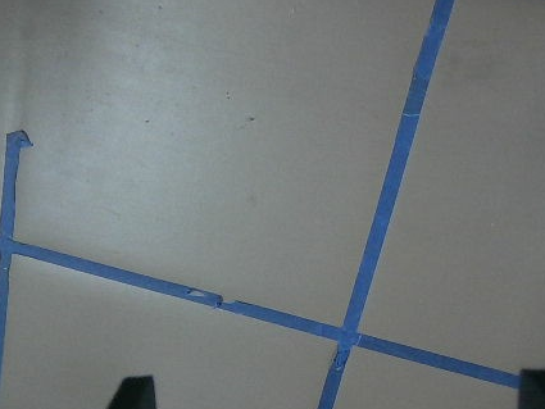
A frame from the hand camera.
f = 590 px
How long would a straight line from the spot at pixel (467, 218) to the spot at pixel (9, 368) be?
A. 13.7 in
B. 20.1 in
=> A.
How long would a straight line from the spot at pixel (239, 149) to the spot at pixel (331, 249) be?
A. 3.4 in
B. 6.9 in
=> A.
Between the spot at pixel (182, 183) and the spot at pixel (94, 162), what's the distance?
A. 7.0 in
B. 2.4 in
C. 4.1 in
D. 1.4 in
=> B.
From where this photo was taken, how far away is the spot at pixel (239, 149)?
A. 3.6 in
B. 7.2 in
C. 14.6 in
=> C.
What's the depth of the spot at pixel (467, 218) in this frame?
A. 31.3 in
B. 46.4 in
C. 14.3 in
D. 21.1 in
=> C.
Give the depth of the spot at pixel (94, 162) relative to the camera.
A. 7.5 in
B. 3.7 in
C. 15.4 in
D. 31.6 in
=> C.
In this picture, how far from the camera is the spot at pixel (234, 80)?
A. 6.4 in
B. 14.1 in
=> B.
